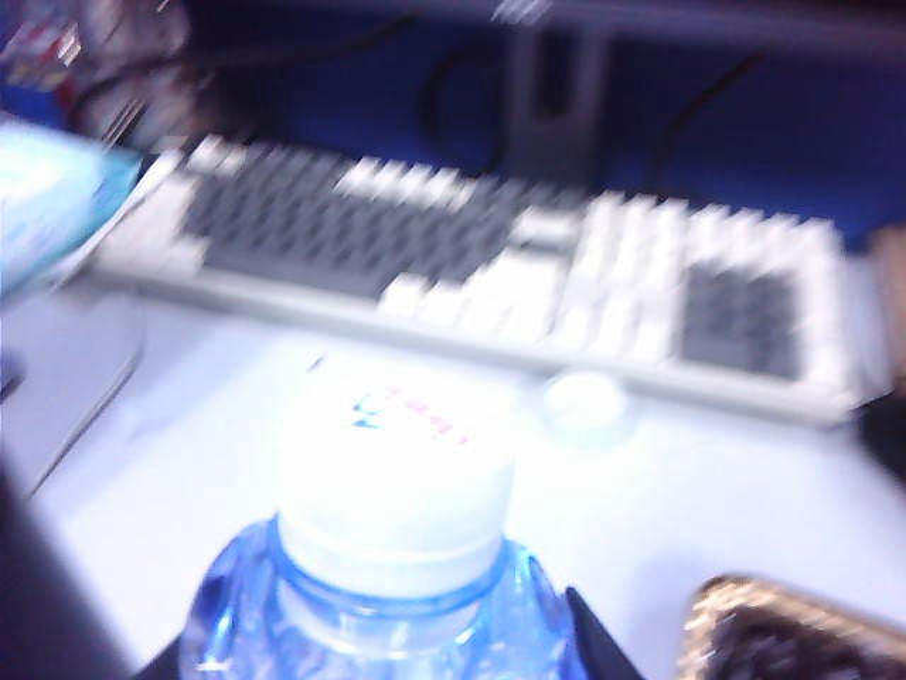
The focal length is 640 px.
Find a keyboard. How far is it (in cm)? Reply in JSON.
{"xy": [709, 303], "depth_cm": 34.5}
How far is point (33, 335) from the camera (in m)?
0.384
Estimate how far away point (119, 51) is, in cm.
46.8
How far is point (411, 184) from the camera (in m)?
0.430
